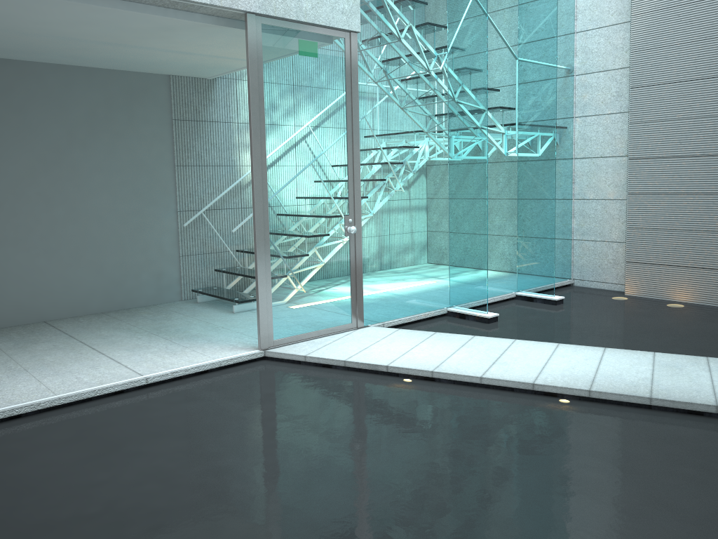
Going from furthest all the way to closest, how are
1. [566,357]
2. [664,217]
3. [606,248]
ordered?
[606,248]
[664,217]
[566,357]

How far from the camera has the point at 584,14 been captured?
5.96 metres

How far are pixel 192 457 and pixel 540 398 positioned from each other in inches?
66.6

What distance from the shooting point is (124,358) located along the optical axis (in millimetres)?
3774

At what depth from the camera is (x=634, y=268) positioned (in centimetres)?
563

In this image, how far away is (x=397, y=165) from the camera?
15.0ft

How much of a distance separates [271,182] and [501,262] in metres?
2.50

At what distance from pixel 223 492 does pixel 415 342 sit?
199 centimetres

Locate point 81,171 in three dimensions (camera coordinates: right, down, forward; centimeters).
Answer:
(-223, -61, 501)

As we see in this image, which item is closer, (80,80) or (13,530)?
(13,530)

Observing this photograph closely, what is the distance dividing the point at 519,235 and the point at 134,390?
3599mm

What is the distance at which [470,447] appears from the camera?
256cm

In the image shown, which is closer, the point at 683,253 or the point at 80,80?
the point at 80,80

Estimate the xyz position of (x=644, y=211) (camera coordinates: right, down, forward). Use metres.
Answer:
(2.53, -0.32, 5.52)

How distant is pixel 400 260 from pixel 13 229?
294 cm

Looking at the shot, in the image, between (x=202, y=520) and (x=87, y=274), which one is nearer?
(x=202, y=520)

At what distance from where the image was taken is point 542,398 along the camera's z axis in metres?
3.10

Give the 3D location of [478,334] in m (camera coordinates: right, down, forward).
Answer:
(0.85, 0.61, 4.41)

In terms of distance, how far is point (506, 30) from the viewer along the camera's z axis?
5.33 metres

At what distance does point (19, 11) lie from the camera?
3393mm

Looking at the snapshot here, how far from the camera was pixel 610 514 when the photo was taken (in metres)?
2.03

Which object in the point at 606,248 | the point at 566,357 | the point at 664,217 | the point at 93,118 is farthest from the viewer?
the point at 606,248

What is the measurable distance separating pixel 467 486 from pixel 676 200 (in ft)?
13.3
